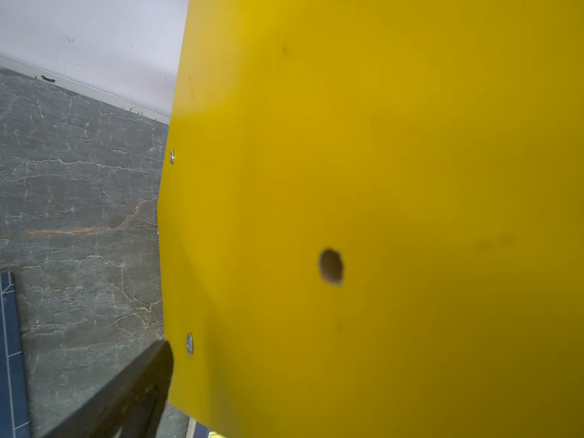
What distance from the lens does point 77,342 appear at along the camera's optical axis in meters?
0.22

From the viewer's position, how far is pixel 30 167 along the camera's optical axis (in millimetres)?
254

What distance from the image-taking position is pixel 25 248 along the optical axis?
0.736ft

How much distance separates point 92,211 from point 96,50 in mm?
211

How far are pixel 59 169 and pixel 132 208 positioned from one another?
8.6 cm

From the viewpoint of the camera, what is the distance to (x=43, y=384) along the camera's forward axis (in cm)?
19.4

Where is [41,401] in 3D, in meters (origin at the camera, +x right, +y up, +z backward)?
(-0.202, -0.138, -0.190)

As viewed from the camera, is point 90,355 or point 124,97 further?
point 124,97

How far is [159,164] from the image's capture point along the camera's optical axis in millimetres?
334

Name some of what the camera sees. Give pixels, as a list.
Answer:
- side panel (380,189)

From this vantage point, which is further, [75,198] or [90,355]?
[75,198]

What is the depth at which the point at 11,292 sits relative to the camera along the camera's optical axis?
201 millimetres

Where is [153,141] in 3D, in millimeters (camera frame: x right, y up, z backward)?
(-200, 105, -344)

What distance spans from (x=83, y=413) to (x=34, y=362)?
22.5cm

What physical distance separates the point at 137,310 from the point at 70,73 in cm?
33.0

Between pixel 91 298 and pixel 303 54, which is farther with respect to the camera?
pixel 91 298

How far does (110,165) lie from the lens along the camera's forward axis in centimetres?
29.9

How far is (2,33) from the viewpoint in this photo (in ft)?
0.93
